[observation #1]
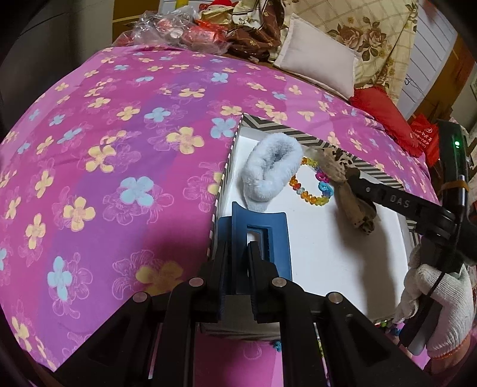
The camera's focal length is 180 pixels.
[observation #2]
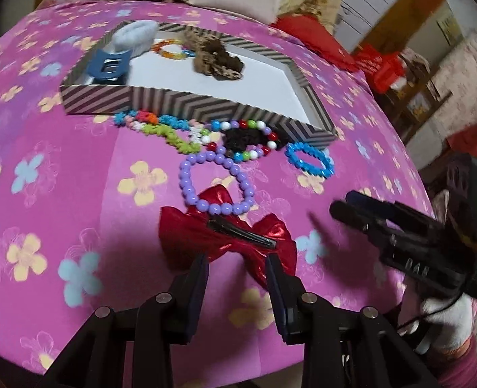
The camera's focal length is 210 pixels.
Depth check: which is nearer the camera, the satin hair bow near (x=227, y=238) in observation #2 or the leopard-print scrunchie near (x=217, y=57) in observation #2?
The satin hair bow.
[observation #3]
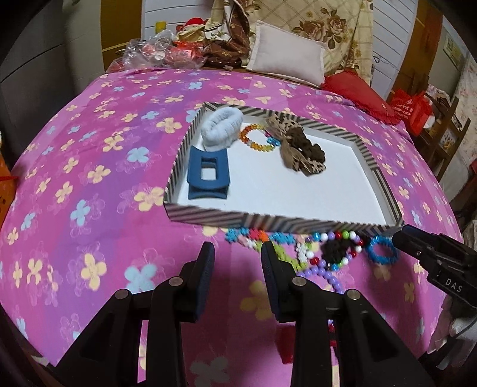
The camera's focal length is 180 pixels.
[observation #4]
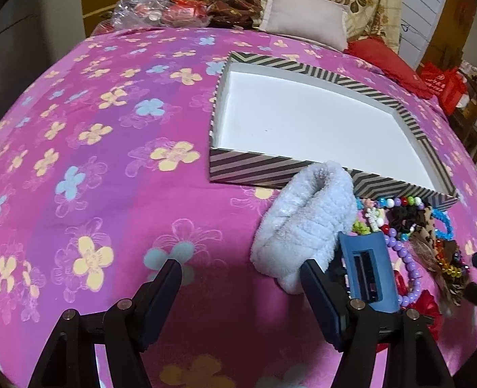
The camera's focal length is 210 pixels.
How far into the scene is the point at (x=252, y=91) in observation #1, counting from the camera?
About 33.2 centimeters.
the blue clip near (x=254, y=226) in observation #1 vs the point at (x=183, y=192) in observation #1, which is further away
The point at (x=183, y=192) in observation #1.
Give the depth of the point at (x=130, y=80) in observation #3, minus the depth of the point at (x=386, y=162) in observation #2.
6.9 centimeters.
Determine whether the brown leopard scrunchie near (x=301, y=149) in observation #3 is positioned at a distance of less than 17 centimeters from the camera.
No.
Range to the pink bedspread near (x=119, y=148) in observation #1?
About 18.3 centimeters.
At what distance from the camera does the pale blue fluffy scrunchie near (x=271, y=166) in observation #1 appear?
About 15.8 centimeters.
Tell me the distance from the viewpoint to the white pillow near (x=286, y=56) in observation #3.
About 67.0 centimeters.
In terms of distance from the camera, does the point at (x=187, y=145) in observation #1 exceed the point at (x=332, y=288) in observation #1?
Yes.
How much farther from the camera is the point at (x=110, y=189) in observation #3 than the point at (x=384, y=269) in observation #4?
9.3 centimeters.
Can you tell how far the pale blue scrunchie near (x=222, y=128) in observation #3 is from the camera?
About 23.6 centimeters.
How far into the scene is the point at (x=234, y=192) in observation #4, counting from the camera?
About 16.5 centimeters.
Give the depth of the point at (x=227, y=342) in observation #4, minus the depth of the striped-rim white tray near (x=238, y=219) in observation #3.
-7.3 centimeters.
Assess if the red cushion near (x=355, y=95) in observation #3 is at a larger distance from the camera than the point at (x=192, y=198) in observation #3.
Yes.
